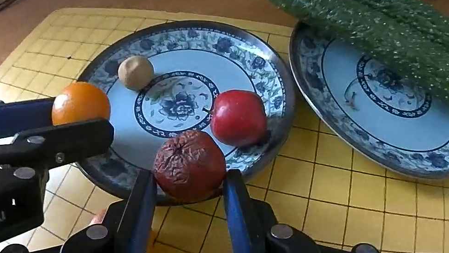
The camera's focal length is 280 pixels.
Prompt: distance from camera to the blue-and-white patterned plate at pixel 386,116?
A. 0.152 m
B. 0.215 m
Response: A. 0.152 m

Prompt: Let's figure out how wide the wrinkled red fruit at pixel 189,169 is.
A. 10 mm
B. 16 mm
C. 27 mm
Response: C. 27 mm

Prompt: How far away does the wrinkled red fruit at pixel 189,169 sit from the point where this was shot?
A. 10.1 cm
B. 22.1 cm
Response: A. 10.1 cm

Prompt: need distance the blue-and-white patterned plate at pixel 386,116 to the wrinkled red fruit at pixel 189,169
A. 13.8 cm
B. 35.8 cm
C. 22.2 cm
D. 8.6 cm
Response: A. 13.8 cm

